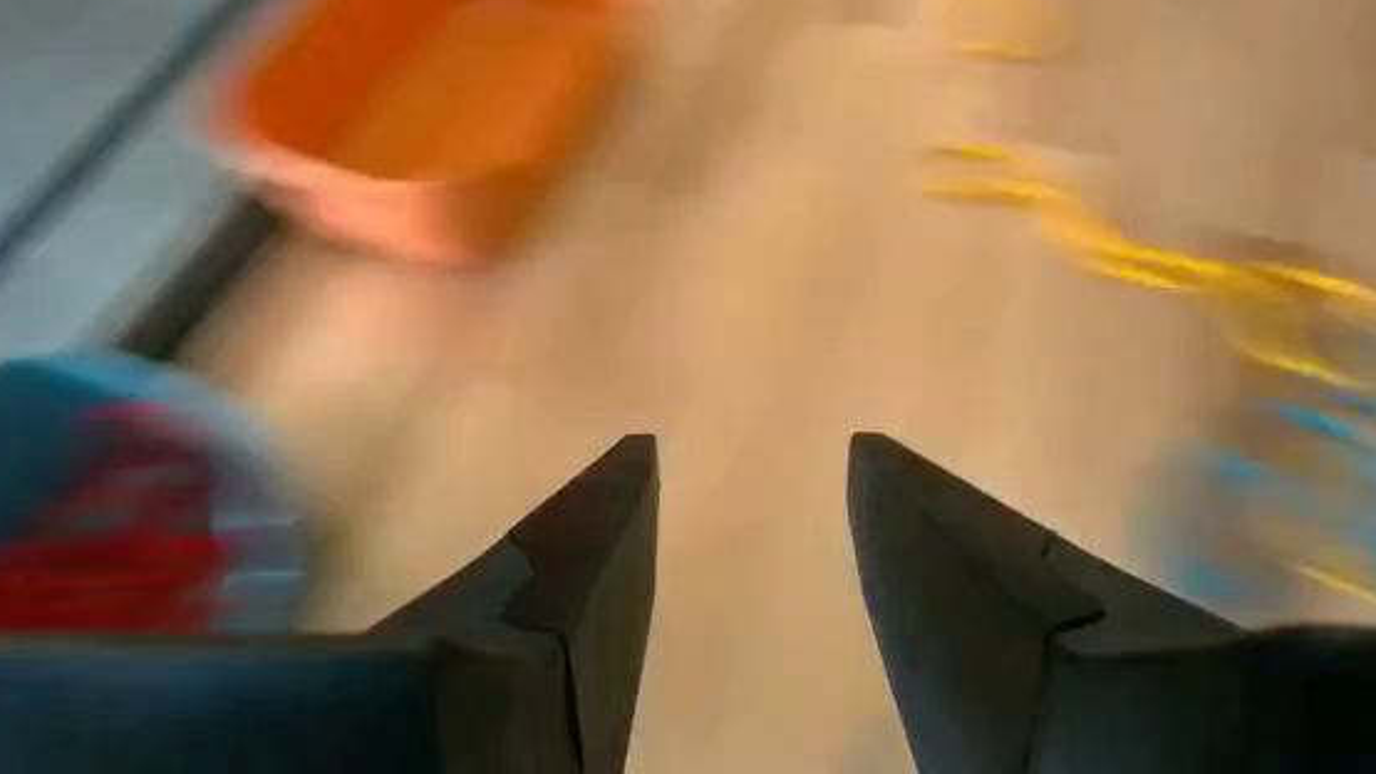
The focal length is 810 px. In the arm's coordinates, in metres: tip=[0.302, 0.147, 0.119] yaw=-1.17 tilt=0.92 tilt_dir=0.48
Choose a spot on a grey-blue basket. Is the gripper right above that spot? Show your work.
Grey-blue basket: at (63, 489)
Going straight down, the gripper lands at: (781, 655)
Error right in the picture ≈ -0.206 m
Error up in the picture ≈ 0.044 m
Picture right, in the arm's axes = (cos(yaw), sin(yaw)) = (cos(-1.17), sin(-1.17)) = (0.390, -0.921)
Picture up, in the arm's axes = (-sin(yaw), cos(yaw)) = (0.921, 0.390)
Move = error right * picture right + error up * picture up = -0.206 * (0.390, -0.921) + 0.044 * (0.921, 0.390) = (-0.040, 0.207) m
Target = tip + move = (0.302, 0.147) + (-0.040, 0.207) = (0.262, 0.354) m
Distance to move = sqrt((-0.040)^2 + 0.207^2) = 0.211 m
Lined up (within 0.02 m)? 0.211 >= 0.02, so no
